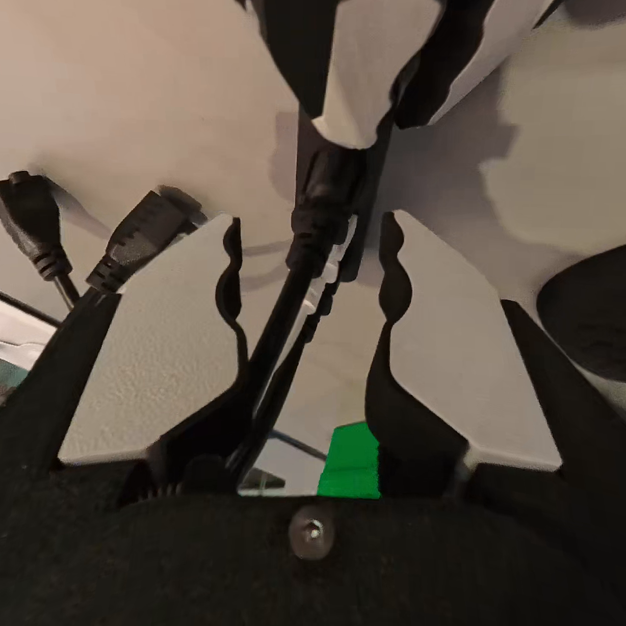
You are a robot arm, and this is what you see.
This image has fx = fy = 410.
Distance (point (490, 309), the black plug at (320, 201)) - 0.082 meters
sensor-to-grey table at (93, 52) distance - 0.171 meters
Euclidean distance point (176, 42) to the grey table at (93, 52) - 0.043 meters
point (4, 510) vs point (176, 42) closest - point (4, 510)
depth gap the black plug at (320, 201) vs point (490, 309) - 0.061 meters
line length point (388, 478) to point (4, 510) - 0.380 meters
